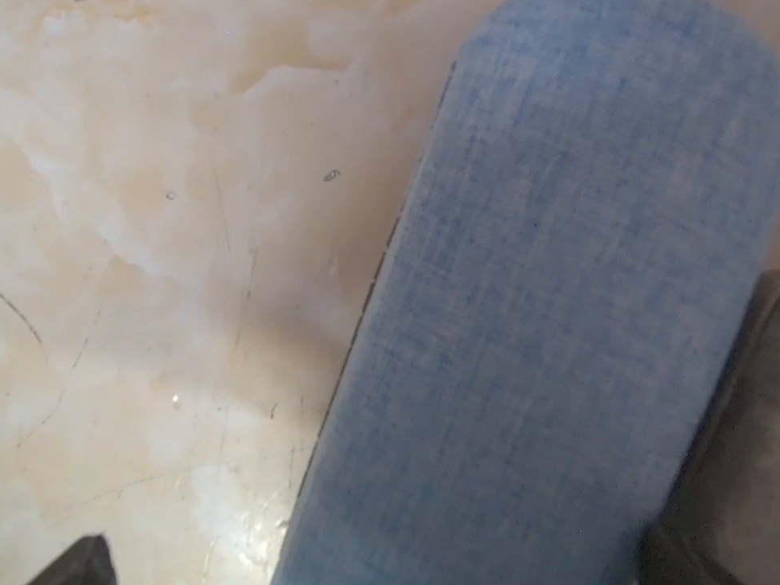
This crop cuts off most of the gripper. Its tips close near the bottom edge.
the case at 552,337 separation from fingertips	5.1 centimetres
